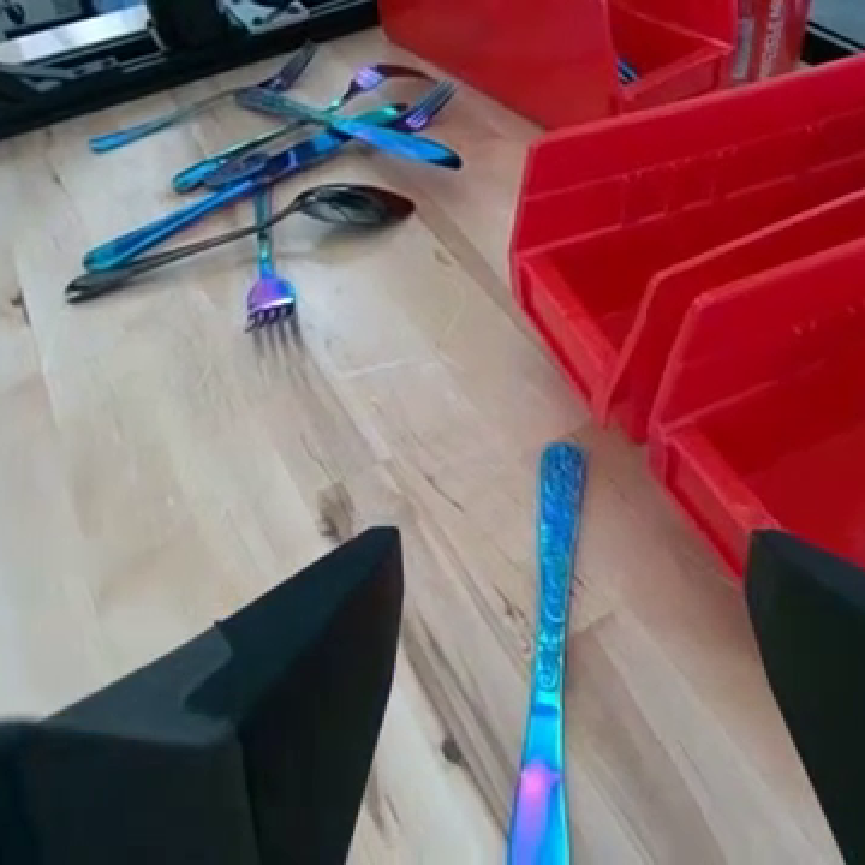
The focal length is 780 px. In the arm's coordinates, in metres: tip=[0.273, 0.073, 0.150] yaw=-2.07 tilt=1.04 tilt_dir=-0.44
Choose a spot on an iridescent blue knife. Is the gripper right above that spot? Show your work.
Iridescent blue knife: at (541, 825)
Spot straight below the gripper: (595, 834)
Offset right in the image ~ -0.016 m
Offset up in the image ~ 0.003 m
Image right, in the arm's axes = (cos(yaw), sin(yaw)) = (cos(-2.07), sin(-2.07)) = (-0.479, -0.878)
Image up, in the arm's axes = (-sin(yaw), cos(yaw)) = (0.878, -0.479)
Move = offset right * image right + offset up * image up = -0.016 * (-0.479, -0.878) + 0.003 * (0.878, -0.479) = (0.010, 0.013) m
Target = tip + move = (0.273, 0.073) + (0.010, 0.013) = (0.283, 0.086) m
Length of the move = sqrt(0.010**2 + 0.013**2) = 0.016 m
Lined up (within 0.02 m)? 0.016 < 0.02, so yes
